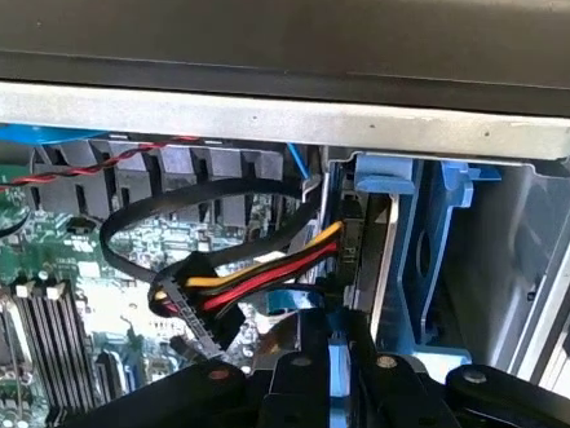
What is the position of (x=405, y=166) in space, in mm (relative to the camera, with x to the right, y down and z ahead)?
(34, -14, 143)

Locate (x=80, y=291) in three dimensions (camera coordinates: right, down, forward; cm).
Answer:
(-14.3, 5.4, 36.1)

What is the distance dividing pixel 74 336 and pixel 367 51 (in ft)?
1.14

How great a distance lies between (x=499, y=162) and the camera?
0.14 meters

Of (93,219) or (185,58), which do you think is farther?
(93,219)

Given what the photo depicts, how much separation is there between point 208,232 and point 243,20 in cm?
22.8

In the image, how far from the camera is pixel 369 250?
0.17 meters

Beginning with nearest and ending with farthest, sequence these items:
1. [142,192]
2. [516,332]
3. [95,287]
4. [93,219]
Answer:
[516,332] < [142,192] < [93,219] < [95,287]

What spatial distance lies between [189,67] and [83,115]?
1.20 inches

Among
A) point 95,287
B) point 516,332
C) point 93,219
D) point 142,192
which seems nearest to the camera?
point 516,332

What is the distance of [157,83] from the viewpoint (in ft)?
0.39

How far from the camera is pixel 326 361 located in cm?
11.4

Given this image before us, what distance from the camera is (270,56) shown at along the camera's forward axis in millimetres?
114

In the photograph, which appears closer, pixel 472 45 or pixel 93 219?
pixel 472 45

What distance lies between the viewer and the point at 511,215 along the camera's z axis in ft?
0.62

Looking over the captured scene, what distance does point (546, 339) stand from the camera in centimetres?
15.8

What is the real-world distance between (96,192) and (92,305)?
16.8cm

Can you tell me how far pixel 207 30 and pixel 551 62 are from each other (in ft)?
0.26

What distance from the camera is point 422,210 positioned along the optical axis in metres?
0.20

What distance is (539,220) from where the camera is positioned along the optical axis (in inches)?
6.69

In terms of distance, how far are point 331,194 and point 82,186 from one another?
128mm

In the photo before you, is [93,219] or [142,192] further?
[93,219]

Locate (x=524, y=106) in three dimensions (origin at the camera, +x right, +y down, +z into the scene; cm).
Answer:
(5.7, -2.6, 11.9)
